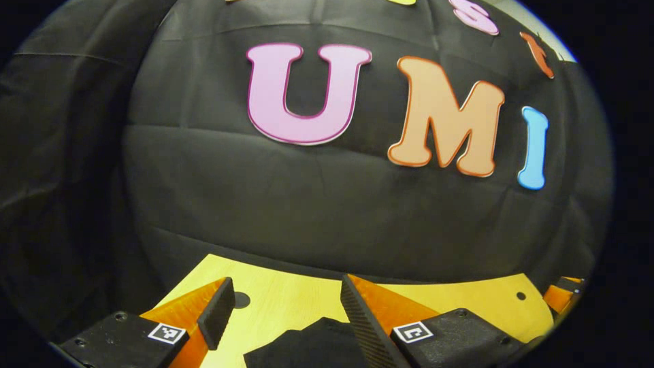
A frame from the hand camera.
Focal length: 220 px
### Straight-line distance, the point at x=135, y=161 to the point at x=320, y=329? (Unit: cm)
70.3

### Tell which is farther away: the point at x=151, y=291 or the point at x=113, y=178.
point at x=151, y=291

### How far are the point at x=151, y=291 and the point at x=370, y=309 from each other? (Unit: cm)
92.0

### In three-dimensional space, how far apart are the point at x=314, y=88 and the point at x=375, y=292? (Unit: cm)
45.3

